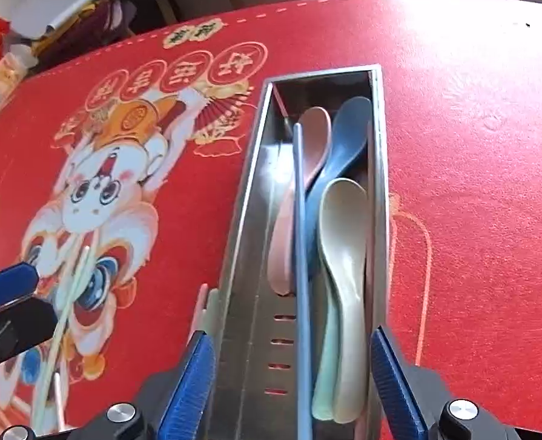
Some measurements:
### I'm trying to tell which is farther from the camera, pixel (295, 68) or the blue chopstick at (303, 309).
pixel (295, 68)

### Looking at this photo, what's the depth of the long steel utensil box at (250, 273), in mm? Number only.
241

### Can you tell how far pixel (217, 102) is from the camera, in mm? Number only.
377

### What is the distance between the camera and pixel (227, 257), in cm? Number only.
22.4

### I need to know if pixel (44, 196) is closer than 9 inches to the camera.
nope

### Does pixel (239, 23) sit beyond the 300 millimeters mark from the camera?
yep

